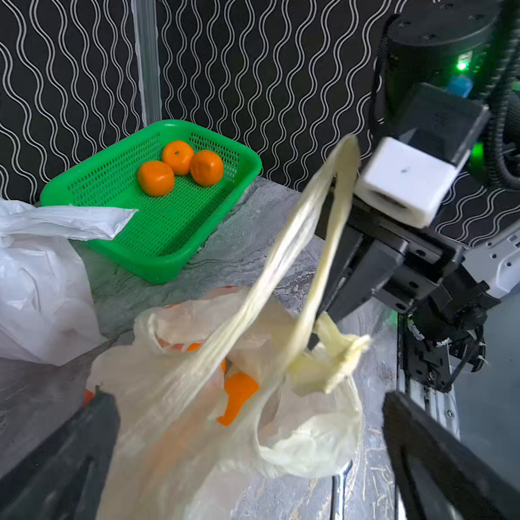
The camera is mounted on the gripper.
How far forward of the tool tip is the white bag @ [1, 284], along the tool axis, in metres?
Still 0.183 metres.
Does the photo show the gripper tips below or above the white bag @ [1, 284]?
The gripper tips appear below the white bag @ [1, 284] in the photo.
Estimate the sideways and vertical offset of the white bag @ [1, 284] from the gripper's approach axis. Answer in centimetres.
In the gripper frame, pointing the fingers straight at the white bag @ [1, 284] calls for a shift of 25.4 centimetres to the left and 7.7 centimetres down.
